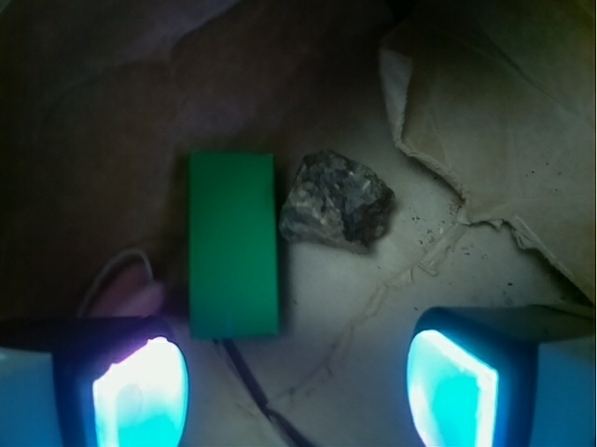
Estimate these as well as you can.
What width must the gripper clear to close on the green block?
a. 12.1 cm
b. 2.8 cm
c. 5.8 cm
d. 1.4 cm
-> b
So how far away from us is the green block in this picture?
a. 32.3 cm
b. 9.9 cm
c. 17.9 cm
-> b
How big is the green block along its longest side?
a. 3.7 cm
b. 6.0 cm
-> b
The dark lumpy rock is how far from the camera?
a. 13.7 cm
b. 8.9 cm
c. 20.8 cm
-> b
